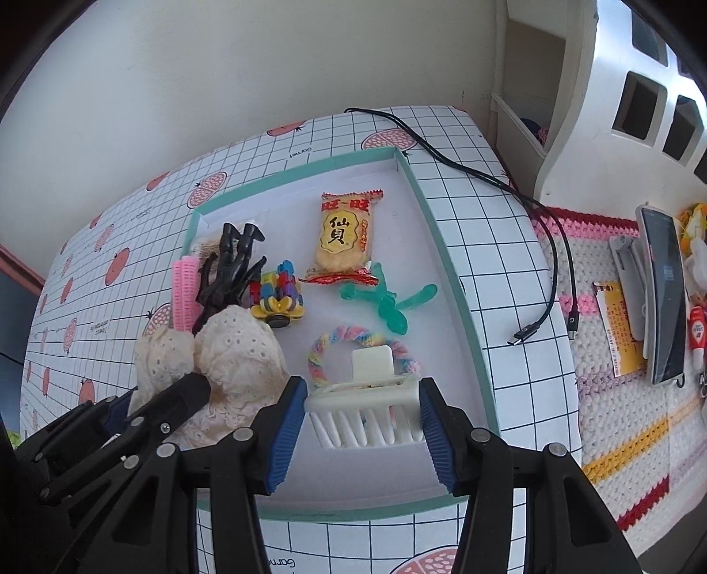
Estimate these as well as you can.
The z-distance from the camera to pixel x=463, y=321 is 16 cm.
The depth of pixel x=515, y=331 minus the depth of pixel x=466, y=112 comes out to -12 cm.
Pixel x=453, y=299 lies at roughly 18 cm from the camera.
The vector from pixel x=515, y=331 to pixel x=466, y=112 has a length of 33 cm.
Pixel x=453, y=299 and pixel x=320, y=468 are 14 cm apart.
